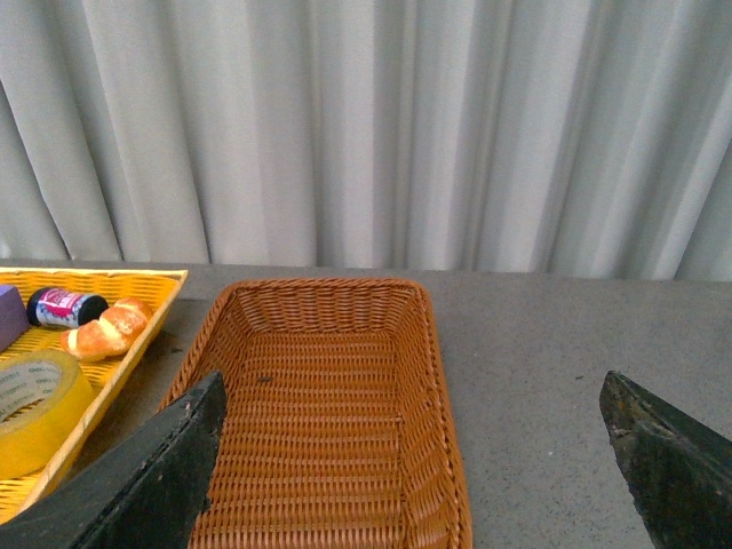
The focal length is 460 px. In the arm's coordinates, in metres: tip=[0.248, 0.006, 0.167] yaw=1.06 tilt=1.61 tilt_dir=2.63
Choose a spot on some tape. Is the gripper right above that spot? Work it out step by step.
Tape: at (34, 424)
Going straight down, the gripper lands: below the picture
Gap right in the picture ≈ -0.286 m
Gap up in the picture ≈ 0.195 m
Picture right, in the arm's axes = (cos(yaw), sin(yaw)) = (cos(1.06), sin(1.06)) = (0.489, 0.872)
Picture up, in the arm's axes = (-sin(yaw), cos(yaw)) = (-0.872, 0.489)
Move = gap right × picture right + gap up × picture up = -0.286 × (0.489, 0.872) + 0.195 × (-0.872, 0.489) = (-0.310, -0.154) m
Goal = tip + move = (0.248, 0.006) + (-0.310, -0.154) = (-0.062, -0.148) m
Length of the move = √((-0.310)² + (-0.154)²) = 0.346 m
Lined up (within 0.02 m)? 0.346 ≥ 0.02, so no
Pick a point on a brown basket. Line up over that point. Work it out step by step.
Brown basket: at (320, 422)
Going straight down, the gripper lands: below the picture
Gap right in the picture ≈ -0.056 m
Gap up in the picture ≈ 0.241 m
Picture right, in the arm's axes = (cos(yaw), sin(yaw)) = (cos(1.06), sin(1.06)) = (0.489, 0.872)
Picture up, in the arm's axes = (-sin(yaw), cos(yaw)) = (-0.872, 0.489)
Move = gap right × picture right + gap up × picture up = -0.056 × (0.489, 0.872) + 0.241 × (-0.872, 0.489) = (-0.238, 0.069) m
Goal = tip + move = (0.248, 0.006) + (-0.238, 0.069) = (0.010, 0.075) m
Length of the move = √((-0.238)² + 0.069²) = 0.248 m
Lined up before the move (within 0.02 m)? 0.248 ≥ 0.02, so no
